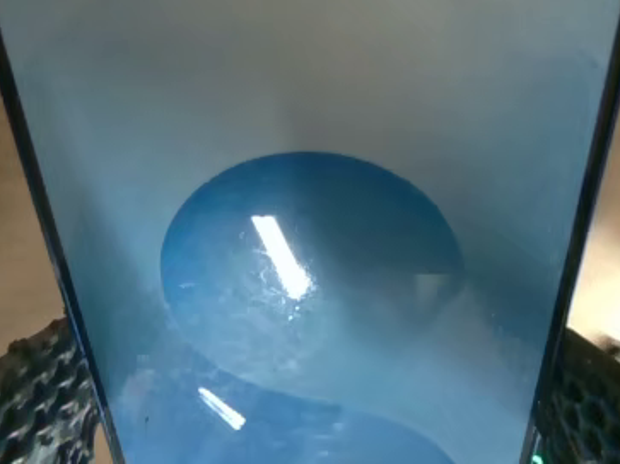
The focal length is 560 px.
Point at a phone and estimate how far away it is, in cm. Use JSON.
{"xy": [311, 89], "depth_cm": 6.8}
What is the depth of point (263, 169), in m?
0.073
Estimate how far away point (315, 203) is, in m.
0.076
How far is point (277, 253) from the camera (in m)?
0.080
